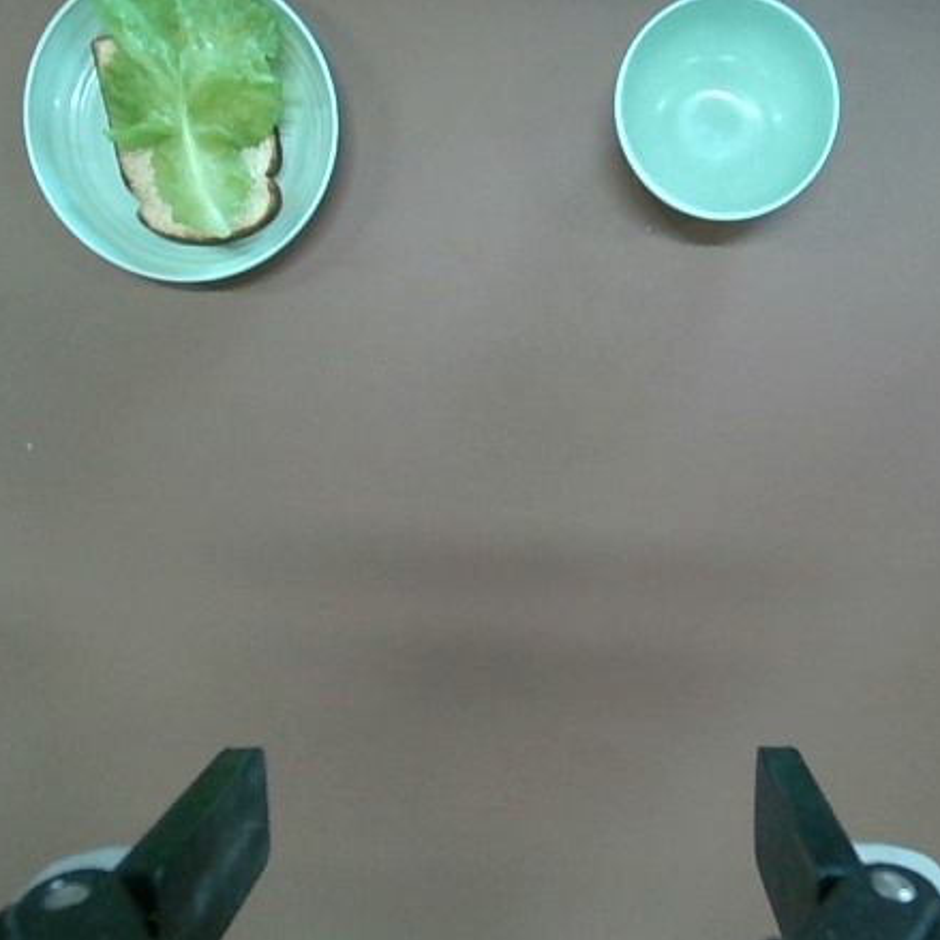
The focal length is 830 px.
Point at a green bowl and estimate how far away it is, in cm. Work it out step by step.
Location: (726, 88)
Endpoints: (615, 104), (838, 104)
Span in pixels = 838 - 615 = 223 px
True span: about 13.6 cm
Depth = focal length * true span / span in pixels = 830 * 13.6 / 223 = 50.6 cm
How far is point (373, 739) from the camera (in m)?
0.586
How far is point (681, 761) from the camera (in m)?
0.586
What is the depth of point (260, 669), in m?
0.581
